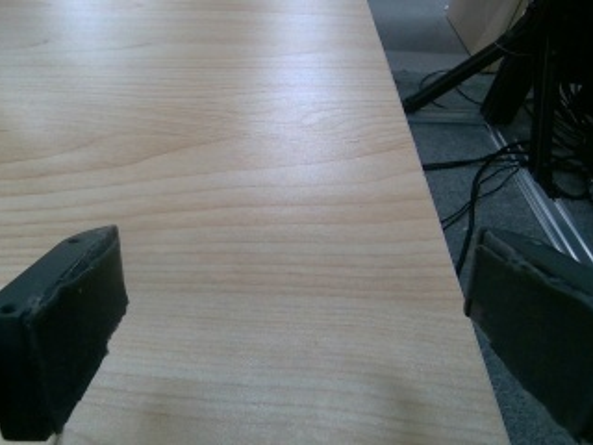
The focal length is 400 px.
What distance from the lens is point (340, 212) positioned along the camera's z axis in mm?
163

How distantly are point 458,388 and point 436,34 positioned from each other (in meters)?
2.01

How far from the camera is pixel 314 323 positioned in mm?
129

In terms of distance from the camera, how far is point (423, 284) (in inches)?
5.63

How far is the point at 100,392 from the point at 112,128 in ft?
0.42

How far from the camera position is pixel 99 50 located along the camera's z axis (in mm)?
239

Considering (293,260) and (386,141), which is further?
(386,141)

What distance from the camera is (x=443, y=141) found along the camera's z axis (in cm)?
144.7

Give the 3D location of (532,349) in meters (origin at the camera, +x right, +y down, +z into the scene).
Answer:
(0.043, 0.023, 0.077)

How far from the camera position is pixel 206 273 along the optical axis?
0.453 feet

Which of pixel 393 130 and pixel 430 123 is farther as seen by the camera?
pixel 430 123

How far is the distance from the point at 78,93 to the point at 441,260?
0.646 feet

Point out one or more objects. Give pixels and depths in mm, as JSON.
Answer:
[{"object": "table", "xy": [195, 139], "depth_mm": 187}]

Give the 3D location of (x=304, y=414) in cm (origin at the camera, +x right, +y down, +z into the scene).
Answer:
(0.2, 5.3, 11.1)

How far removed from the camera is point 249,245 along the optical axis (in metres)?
0.15

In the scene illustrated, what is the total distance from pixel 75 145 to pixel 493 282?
0.579ft

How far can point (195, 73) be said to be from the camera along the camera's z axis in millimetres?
228

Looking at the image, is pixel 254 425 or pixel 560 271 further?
pixel 254 425
